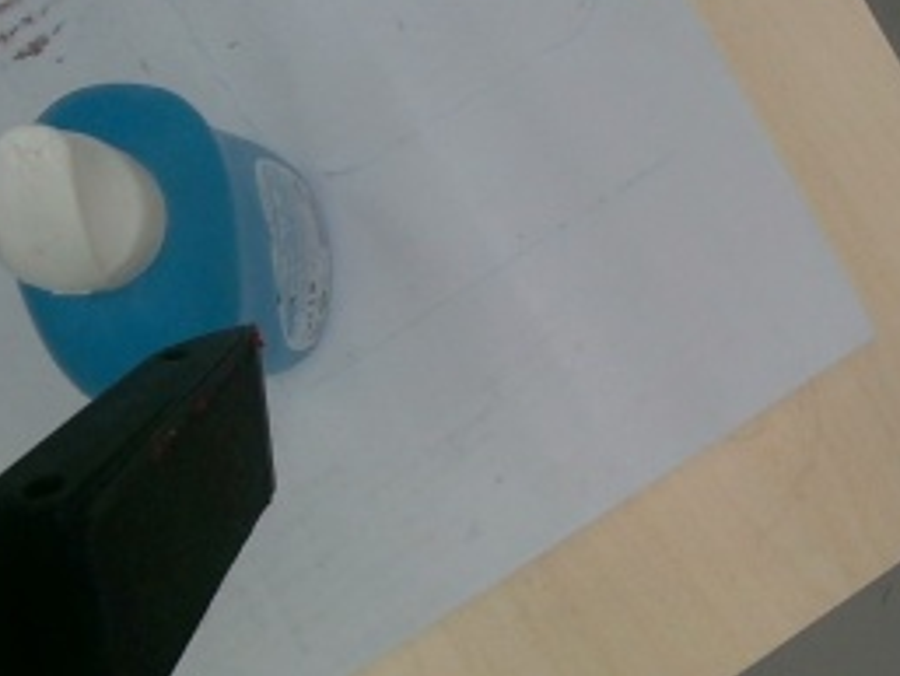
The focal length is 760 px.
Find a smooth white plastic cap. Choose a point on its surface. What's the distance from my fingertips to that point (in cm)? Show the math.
Where the fingertips would meet: pixel (587, 358), depth ≈ 11.2 cm
Smooth white plastic cap: pixel (75, 211), depth ≈ 14.8 cm
Ahead = object depth - fingertip depth = 14.8 - 11.2 = 3.6 cm
Right of the fingertips ≈ -9.7 cm
Down from the fingertips ≈ -2.7 cm
Straight-line distance = sqrt(ahead^2 + right^2 + down^2) = sqrt(3.6^2 + (-9.7)^2 + (-2.7)^2) = 10.7 cm
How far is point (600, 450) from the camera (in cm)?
36.1
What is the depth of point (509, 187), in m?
0.354
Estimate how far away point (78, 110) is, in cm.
17.7
